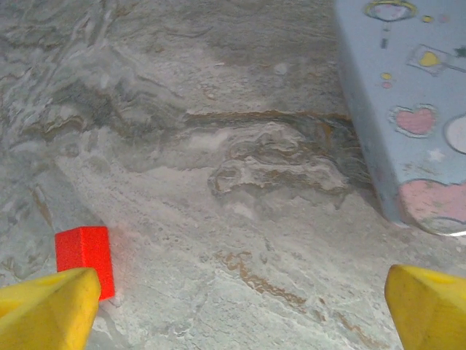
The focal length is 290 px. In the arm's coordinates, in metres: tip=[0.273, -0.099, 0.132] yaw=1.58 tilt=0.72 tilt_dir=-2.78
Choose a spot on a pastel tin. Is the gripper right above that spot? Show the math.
Pastel tin: at (408, 109)
Where the gripper would land: (288, 259)
Offset right in the image ≈ 0.066 m
Offset up in the image ≈ 0.068 m
Image right, in the arm's axes = (cos(yaw), sin(yaw)) = (cos(1.58), sin(1.58)) = (-0.009, 1.000)
Image up, in the arm's axes = (-sin(yaw), cos(yaw)) = (-1.000, -0.009)
Move = offset right × image right + offset up × image up = 0.066 × (-0.009, 1.000) + 0.068 × (-1.000, -0.009) = (-0.069, 0.065) m
Goal = tip + move = (0.273, -0.099) + (-0.069, 0.065) = (0.204, -0.034) m
Distance to move = √((-0.069)² + 0.065²) = 0.095 m
Lined up (within 0.02 m)? 0.095 ≥ 0.02, so no
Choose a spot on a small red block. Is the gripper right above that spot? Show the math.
Small red block: at (86, 255)
Where the gripper would land: (288, 259)
Offset right in the image ≈ -0.156 m
Offset up in the image ≈ 0.002 m
Image right, in the arm's axes = (cos(yaw), sin(yaw)) = (cos(1.58), sin(1.58)) = (-0.009, 1.000)
Image up, in the arm's axes = (-sin(yaw), cos(yaw)) = (-1.000, -0.009)
Move = offset right × image right + offset up × image up = -0.156 × (-0.009, 1.000) + 0.002 × (-1.000, -0.009) = (-0.001, -0.156) m
Goal = tip + move = (0.273, -0.099) + (-0.001, -0.156) = (0.272, -0.255) m
Distance to move = √((-0.001)² + (-0.156)²) = 0.156 m
Lined up (within 0.02 m)? 0.156 ≥ 0.02, so no
